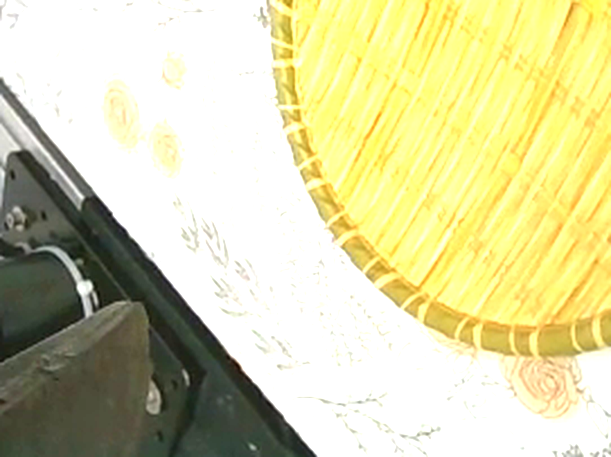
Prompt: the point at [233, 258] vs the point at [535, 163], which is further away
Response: point at [233, 258]

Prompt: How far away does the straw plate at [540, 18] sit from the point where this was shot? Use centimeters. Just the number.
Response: 24.2

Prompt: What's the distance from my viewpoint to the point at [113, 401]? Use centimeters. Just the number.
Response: 13.4

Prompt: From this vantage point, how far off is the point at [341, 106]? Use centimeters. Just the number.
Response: 30.0

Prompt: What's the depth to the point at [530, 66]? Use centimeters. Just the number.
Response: 24.8

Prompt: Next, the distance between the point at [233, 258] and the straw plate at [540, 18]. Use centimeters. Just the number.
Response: 19.6

